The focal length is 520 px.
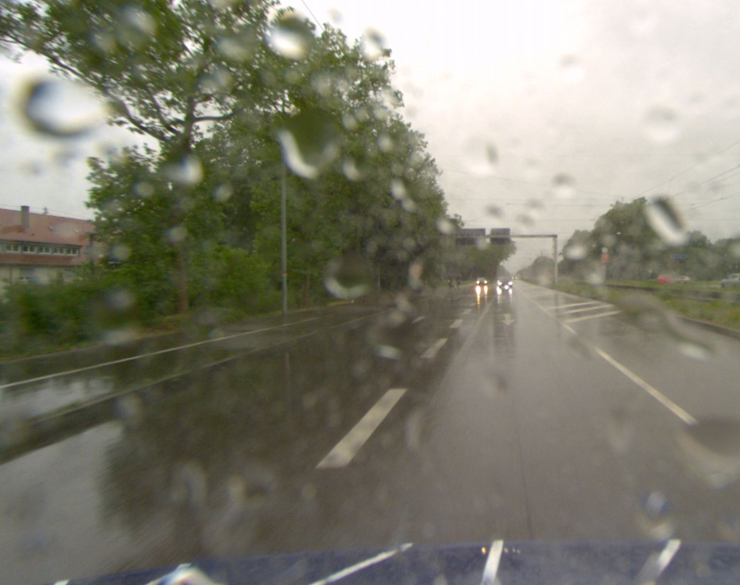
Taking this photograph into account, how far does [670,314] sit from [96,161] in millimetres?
17497

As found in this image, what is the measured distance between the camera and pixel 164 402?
8.72 metres

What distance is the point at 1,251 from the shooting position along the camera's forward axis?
6702cm

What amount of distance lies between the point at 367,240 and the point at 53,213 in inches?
2215

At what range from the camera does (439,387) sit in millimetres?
7890

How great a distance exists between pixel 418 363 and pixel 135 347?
7.52 meters

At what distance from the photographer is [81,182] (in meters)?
17.0

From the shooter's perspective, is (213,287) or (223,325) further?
(213,287)

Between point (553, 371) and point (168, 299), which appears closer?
point (553, 371)

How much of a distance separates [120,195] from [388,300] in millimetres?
19718

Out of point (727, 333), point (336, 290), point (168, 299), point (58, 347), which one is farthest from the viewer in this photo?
point (336, 290)

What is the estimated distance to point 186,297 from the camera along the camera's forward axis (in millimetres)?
17784

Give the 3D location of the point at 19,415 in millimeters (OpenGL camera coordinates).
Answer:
(-3958, -1456, -7523)

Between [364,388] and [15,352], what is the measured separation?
860 centimetres

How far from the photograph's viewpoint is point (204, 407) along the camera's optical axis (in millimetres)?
7975

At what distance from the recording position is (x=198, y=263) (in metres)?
18.4

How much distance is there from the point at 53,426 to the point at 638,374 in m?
7.64

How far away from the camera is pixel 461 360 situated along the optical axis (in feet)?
33.9

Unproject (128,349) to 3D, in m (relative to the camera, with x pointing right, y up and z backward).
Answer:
(-5.78, -1.44, -15.37)

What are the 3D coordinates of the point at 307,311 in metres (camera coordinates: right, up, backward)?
(-2.39, -0.85, -24.83)

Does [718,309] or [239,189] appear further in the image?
[239,189]

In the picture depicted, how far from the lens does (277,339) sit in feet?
48.5

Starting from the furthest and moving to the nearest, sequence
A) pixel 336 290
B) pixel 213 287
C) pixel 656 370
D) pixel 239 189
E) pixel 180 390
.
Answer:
pixel 239 189 > pixel 336 290 > pixel 213 287 > pixel 180 390 > pixel 656 370
